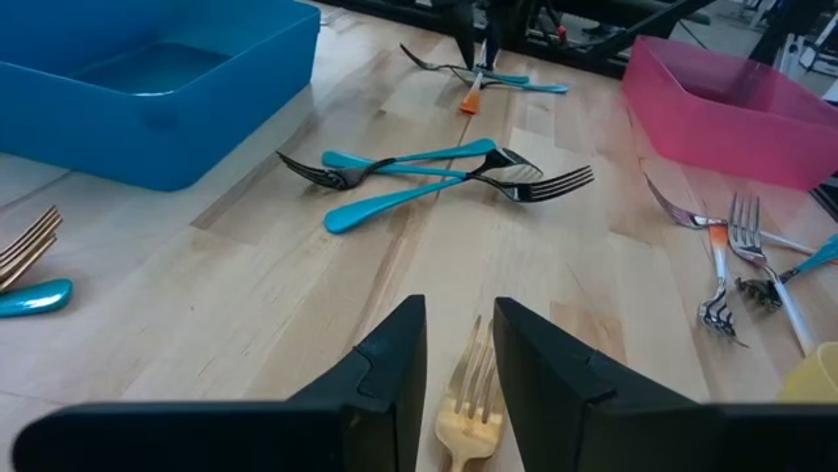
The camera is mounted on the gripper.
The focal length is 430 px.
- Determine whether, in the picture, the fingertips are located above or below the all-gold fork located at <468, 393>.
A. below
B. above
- B.
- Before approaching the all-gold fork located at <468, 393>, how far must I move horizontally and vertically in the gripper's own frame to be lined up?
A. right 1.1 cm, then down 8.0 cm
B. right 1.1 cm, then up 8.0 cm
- A.
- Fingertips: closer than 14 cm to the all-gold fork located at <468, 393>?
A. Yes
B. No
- A.
